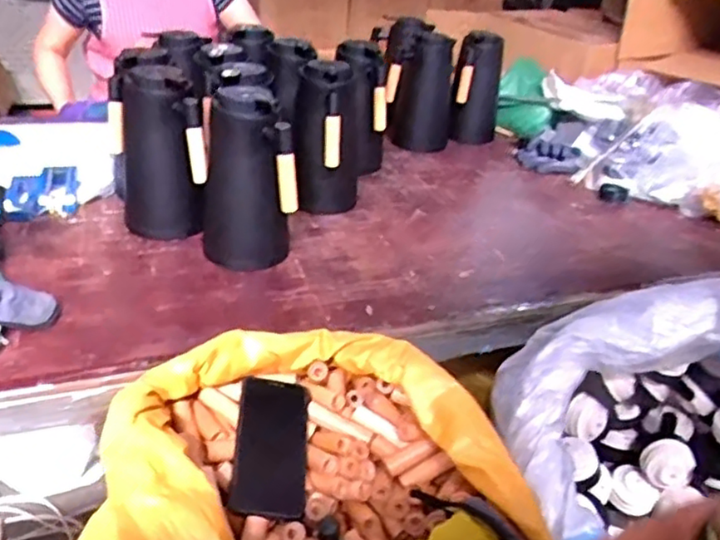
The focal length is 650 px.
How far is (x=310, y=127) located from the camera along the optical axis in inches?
41.61

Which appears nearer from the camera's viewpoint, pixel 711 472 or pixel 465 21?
pixel 711 472

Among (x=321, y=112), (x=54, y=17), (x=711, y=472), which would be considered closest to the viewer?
(x=711, y=472)

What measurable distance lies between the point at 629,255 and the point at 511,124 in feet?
1.78

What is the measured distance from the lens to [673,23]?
141.8 centimetres

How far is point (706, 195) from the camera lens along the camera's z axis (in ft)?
3.68

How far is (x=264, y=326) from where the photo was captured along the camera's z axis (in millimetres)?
850

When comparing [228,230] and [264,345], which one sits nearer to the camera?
[264,345]

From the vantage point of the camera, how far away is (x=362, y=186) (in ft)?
3.98

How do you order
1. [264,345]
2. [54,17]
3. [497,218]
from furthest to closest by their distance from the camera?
[54,17] > [497,218] > [264,345]

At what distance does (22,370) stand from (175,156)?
38.2cm

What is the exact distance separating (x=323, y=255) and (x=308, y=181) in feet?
0.53

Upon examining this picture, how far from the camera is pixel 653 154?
1194mm

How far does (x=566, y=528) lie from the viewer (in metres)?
0.71

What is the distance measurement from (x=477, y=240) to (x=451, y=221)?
72 millimetres

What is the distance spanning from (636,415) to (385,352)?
41.6 centimetres

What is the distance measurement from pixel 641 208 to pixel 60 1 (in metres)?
1.48

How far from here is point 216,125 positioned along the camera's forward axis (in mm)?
904

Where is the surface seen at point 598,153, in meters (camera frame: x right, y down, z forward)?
(0.489, -0.240, 1.330)

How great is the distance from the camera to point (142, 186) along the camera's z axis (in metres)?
1.01

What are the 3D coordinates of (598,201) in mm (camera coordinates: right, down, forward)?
(449, -129, 1223)

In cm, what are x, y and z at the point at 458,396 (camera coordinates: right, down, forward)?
(10.9, 14.1, 72.0)
